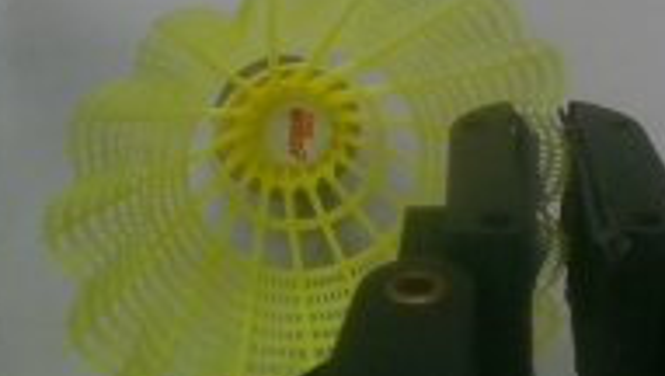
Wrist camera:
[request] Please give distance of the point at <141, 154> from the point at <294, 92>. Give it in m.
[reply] 0.031 m
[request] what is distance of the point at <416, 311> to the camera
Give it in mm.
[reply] 69 mm
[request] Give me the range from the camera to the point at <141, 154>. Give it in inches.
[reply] 6.0 in
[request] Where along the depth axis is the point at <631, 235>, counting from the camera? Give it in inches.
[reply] 2.8 in
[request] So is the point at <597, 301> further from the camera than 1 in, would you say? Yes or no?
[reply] yes
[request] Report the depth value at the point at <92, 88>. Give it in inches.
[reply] 6.9 in
